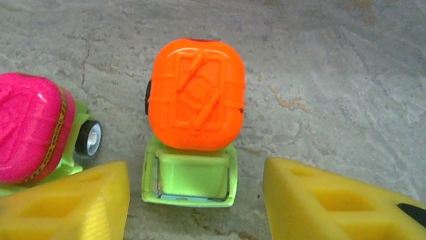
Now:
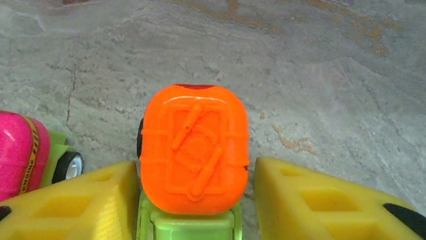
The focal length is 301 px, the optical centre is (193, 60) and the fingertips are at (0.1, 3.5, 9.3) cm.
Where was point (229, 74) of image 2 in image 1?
[229, 41]
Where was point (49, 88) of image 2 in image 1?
[66, 55]
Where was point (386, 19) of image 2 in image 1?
out of view
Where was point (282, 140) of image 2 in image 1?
[278, 99]
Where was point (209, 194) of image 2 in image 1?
[208, 129]
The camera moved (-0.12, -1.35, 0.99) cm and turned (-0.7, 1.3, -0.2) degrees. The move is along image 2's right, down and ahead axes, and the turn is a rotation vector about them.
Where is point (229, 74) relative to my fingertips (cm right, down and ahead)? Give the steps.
Match in image 1: (229, 41)
Lens distortion: small
With the camera's turn undone = (229, 41) rotated by (0.7, -1.3, 0.2) degrees = (222, 37)
Shift in y = 37 - 74 = -37 px
Pixels from centre = 37 - 60 = -23 px
Depth = (focal length · move down - pixels from centre · move ahead) / shift = (301 · (-1.35) - (-23) · 0.99) / (-37) = (-406.35 - (-22.77)) / (-37) = -383.58 / (-37) = 10.4 cm
Right of the camera = (x - centre x) · depth / focal length = (229 - 193) · 10.4 / 301 = 1.2 cm
Down from the camera = (y - centre y) · depth / focal length = (74 - 60) · 10.4 / 301 = 0.5 cm
From the fingertips = (right, down, depth) - fingertips = (1.2, 0.5, 10.4) - (0.1, 3.5, 9.3) = (1.1, -3.0, 1.1) cm
Would the fingertips close on that exact spot? no
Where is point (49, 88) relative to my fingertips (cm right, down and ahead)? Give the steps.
Match in image 1: (66, 55)
Lens distortion: small
With the camera's turn undone = (66, 55) rotated by (0.7, -1.3, 0.2) degrees = (58, 51)
Shift in y = 51 - 88 = -37 px
Pixels from centre = 51 - 60 = -9 px
Depth = (focal length · move down - pixels from centre · move ahead) / shift = (301 · (-1.35) - (-9) · 0.99) / (-37) = (-406.35 - (-8.91)) / (-37) = -397.44 / (-37) = 10.7 cm
Right of the camera = (x - centre x) · depth / focal length = (49 - 193) · 10.7 / 301 = -5.1 cm
Down from the camera = (y - centre y) · depth / focal length = (88 - 60) · 10.7 / 301 = 1.0 cm
From the fingertips = (right, down, depth) - fingertips = (-5.1, 1.0, 10.7) - (0.1, 3.5, 9.3) = (-5.2, -2.5, 1.4) cm
Would the fingertips close on that exact spot? no
